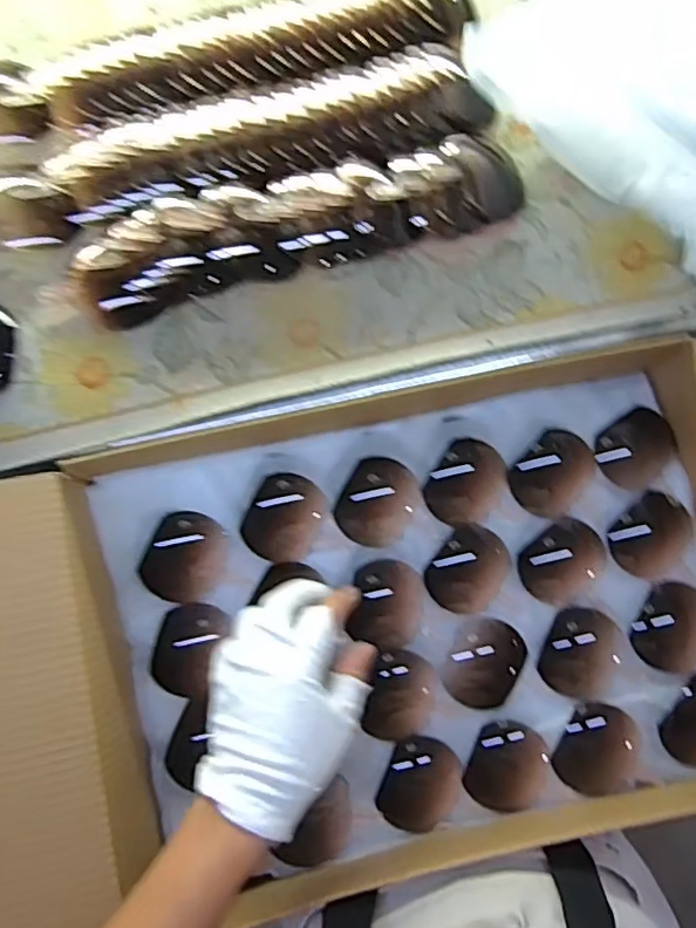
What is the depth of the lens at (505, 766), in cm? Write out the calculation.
Edges: (505, 720), (505, 814)
Physical size ≈ 7.0 cm
Apparent size = 814 − 720 = 94 px
Focal length ≈ 660 px
Depth = focal length × physical size ÷ apparent size = 660 × 7.0 ÷ 94 = 49.1 cm
